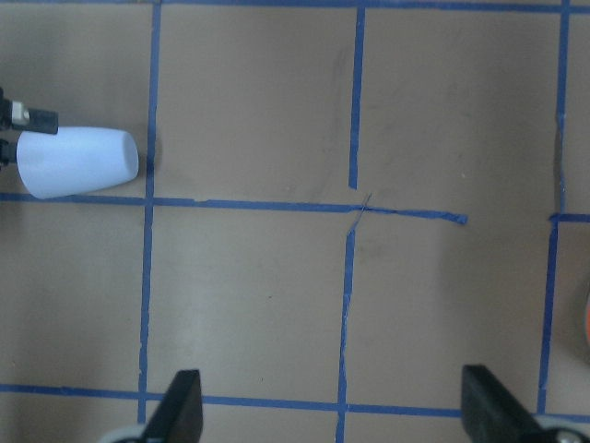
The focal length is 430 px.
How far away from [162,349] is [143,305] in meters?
0.058

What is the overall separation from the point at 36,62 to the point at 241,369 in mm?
447

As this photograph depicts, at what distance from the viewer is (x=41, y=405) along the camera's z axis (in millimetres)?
527

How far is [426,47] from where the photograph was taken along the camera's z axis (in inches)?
19.66

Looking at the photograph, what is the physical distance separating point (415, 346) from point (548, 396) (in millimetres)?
168

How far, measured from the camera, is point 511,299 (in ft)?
1.654

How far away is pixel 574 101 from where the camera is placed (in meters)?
0.496

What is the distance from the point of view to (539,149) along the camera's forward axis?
0.498 meters

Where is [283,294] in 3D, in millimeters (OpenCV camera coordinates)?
(-15, 86, 513)

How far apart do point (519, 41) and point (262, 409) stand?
531 mm

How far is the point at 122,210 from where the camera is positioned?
1.699 ft

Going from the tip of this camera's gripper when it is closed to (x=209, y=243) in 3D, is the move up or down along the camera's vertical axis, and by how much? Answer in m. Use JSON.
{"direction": "up", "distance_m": 0.034}

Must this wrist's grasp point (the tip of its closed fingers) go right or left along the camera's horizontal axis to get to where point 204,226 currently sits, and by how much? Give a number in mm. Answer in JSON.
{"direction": "left", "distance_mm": 123}

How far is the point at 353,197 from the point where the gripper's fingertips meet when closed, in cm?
36.2

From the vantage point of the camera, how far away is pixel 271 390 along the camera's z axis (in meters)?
0.517

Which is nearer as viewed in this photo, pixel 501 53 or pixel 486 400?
pixel 486 400

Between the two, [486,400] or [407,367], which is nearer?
[486,400]

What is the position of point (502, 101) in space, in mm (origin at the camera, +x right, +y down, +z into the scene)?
(241, -141, 498)

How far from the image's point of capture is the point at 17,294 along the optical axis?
524 mm

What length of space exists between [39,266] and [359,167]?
0.408 metres

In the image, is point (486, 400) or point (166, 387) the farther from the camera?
point (166, 387)

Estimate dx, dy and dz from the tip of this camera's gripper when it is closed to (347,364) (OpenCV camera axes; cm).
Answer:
(4.9, 11.1, 35.2)

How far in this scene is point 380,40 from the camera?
50.1cm

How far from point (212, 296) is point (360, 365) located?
0.196 m

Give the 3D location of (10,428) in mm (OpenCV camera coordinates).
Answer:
(-356, 256, 529)
